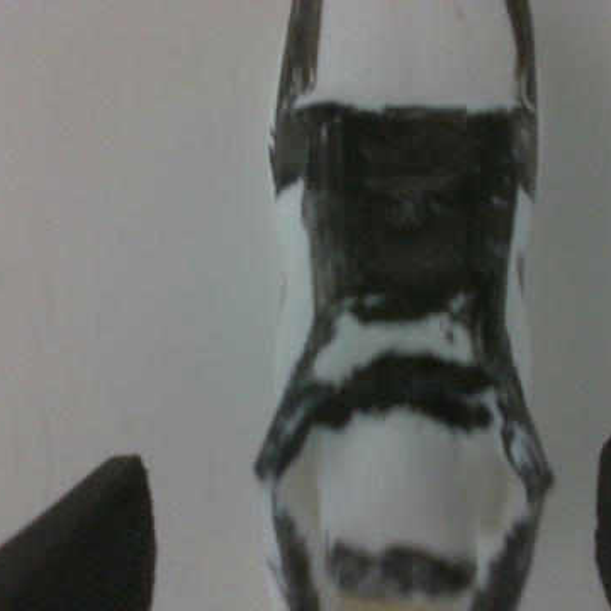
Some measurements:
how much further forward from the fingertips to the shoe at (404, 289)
approx. 2.1 centimetres
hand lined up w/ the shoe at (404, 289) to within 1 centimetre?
no
